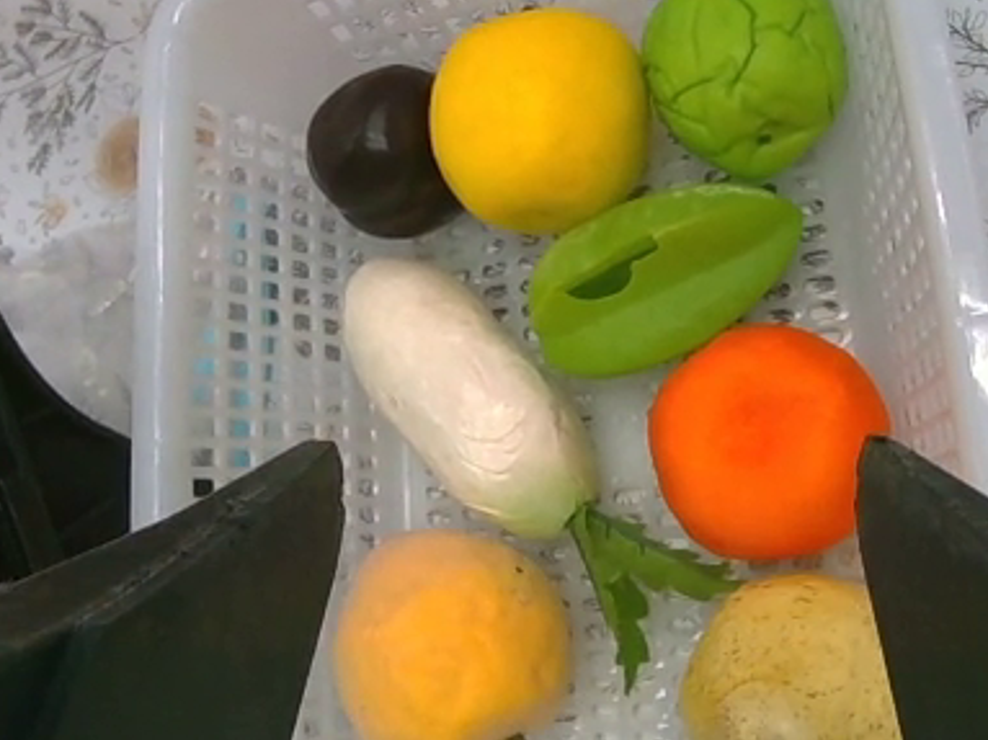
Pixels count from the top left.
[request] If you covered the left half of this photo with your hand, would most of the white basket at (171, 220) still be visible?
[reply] no
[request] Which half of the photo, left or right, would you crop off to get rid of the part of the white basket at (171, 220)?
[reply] left
